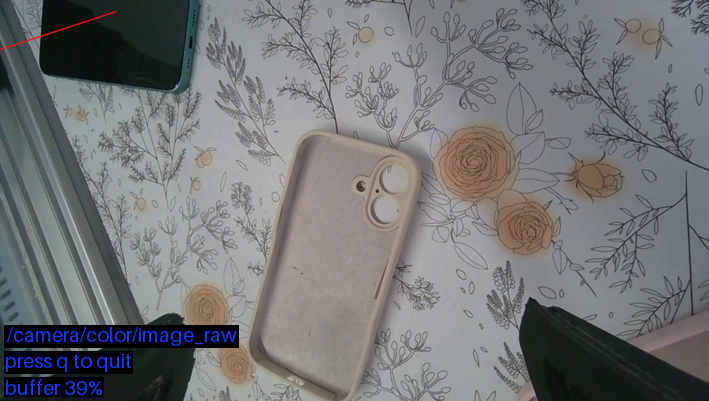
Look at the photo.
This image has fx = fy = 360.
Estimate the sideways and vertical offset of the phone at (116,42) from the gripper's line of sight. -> left: 18.4 cm, up: 6.7 cm
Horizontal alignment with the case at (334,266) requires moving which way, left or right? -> left
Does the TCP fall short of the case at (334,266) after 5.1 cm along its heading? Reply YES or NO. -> YES
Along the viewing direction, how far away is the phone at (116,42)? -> around 26.2 cm
